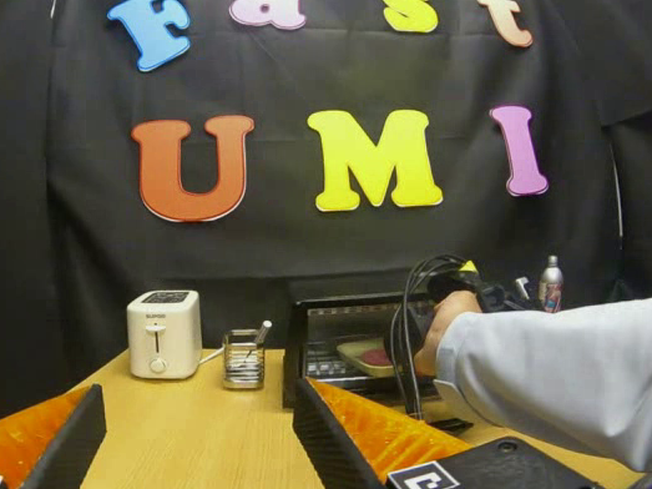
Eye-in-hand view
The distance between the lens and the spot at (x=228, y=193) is 953 millimeters.
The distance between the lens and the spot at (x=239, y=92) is 968 millimeters.
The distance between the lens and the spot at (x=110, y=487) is 311 millimeters.
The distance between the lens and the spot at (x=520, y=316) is 328 millimeters.
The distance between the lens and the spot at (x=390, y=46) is 1030 millimeters.
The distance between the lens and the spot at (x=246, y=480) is 367 millimeters.
